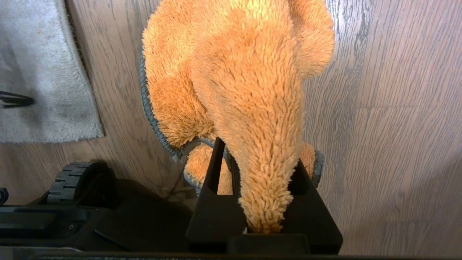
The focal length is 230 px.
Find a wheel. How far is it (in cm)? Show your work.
Pixel: (82, 187)
Edges: (54, 182), (114, 185)
Apparent span = sqrt((114 - 54)^2 + (185 - 182)^2) = 60 px
True span ≈ 12.1 cm
Depth = focal length * true span / apparent span = 230 * 12.1 / 60 = 46.4 cm
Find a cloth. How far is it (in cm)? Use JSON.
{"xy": [42, 70], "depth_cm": 43.6}
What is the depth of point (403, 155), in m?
0.506
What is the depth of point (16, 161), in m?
0.541
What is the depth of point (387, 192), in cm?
55.1
